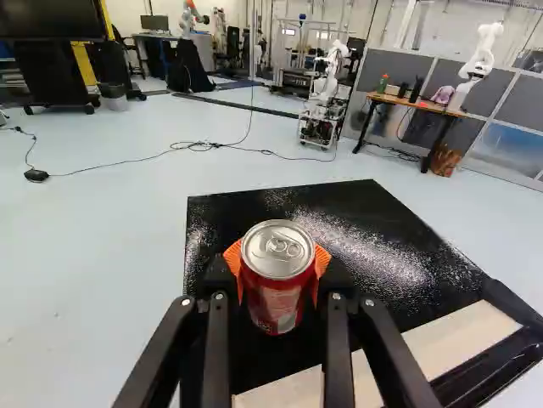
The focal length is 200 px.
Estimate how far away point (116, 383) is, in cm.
74.0
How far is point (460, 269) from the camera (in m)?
0.340
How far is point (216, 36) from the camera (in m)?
6.600
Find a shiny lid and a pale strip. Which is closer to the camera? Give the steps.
Shiny lid: at (277, 248), depth ≈ 16.2 cm
Pale strip: at (445, 342), depth ≈ 24.6 cm
Depths: 16.2 < 24.6
Closer: shiny lid
